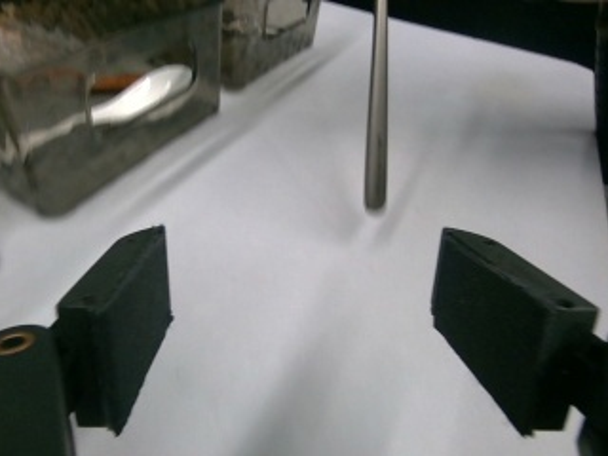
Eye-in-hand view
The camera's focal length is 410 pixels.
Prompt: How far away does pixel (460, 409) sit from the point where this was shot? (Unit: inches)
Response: Roughly 6.5 in.

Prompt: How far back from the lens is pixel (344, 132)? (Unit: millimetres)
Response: About 303 mm.

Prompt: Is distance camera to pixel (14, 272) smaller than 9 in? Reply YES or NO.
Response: YES

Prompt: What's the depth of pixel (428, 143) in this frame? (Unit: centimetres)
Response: It's about 31.0 cm away.

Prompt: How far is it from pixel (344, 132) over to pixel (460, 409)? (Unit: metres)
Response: Best guess: 0.199 m.

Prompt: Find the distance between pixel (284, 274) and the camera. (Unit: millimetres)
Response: 199 mm from the camera.

